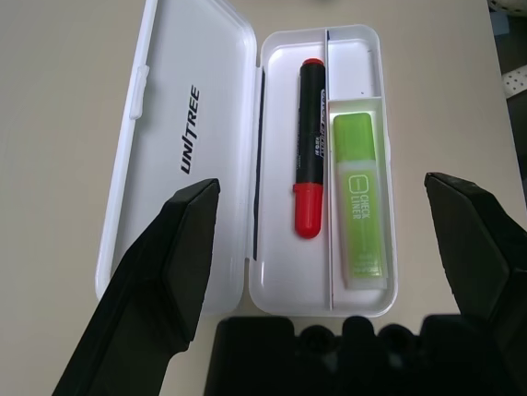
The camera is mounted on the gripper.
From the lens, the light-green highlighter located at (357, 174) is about 22.6 cm away.
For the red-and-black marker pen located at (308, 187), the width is 1.7 cm.
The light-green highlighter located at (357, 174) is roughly 2.6 cm across.
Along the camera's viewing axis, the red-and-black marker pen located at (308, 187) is 22.5 cm out.
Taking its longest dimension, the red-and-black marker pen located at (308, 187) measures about 12.5 cm.
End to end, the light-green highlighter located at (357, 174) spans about 11.3 cm.
